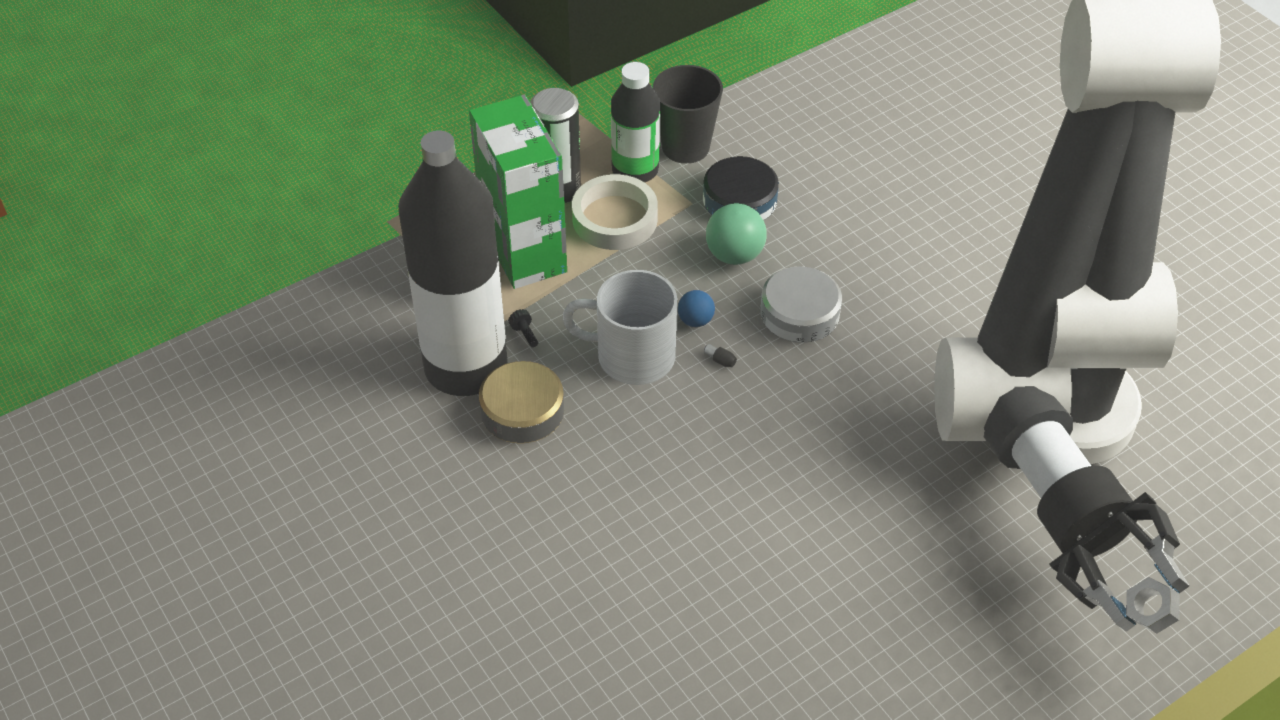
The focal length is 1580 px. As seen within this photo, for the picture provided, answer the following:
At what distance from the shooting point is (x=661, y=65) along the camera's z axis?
3.12 metres

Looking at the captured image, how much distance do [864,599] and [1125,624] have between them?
23.8cm

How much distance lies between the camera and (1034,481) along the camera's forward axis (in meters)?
1.45

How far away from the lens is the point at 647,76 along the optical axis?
1732 mm

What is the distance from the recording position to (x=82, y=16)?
10.539ft

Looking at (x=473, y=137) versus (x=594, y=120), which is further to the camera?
(x=594, y=120)

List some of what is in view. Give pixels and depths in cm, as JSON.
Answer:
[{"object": "plug", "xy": [721, 355], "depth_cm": 164.4}, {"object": "can", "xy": [521, 402], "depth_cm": 157.8}]

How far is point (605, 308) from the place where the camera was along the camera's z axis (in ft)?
5.37

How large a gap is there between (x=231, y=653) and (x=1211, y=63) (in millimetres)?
1006

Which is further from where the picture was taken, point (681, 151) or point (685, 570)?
point (681, 151)

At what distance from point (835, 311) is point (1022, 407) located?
26.3 centimetres

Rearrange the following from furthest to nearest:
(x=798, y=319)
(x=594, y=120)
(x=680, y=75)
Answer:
(x=594, y=120) > (x=680, y=75) > (x=798, y=319)

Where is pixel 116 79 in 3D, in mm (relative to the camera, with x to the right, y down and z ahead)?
(-1023, -548, 3087)

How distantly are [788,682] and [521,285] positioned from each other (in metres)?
0.55

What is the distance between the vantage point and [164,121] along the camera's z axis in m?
3.01

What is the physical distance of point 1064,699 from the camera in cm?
140.9

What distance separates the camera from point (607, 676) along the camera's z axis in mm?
1422

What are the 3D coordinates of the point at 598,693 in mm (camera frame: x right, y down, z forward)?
(-37, 298, 1411)
